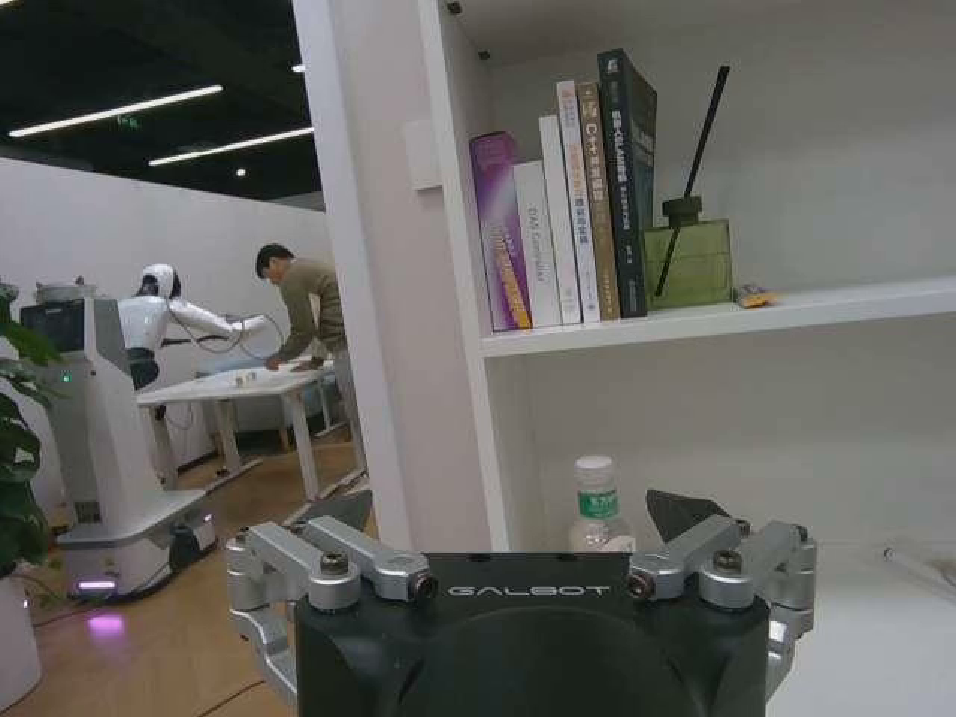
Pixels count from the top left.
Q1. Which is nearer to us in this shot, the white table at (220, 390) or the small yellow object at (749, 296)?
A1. The small yellow object.

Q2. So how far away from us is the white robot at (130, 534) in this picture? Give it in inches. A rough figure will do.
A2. 96 inches.

